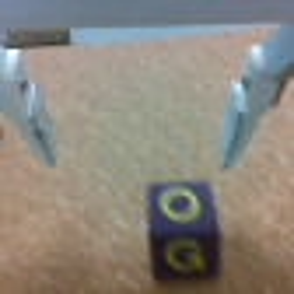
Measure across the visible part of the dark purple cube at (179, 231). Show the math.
True size ≈ 3.1 cm
Edge pixels: (152, 231), (218, 231)
Size in the image = 218 − 152 = 66 px
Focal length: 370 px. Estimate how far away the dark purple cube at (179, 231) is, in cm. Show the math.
Distance from the camera = focal length × true size ÷ size in the image = 370 × 3.1 ÷ 66 = 17.4 cm
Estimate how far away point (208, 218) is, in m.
0.179
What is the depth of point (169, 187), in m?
0.197
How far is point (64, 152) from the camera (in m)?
0.288
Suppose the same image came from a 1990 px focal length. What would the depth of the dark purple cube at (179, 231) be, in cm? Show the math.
Distance from the camera = focal length × true size ÷ size in the image = 1990 × 3.1 ÷ 66 = 93.5 cm
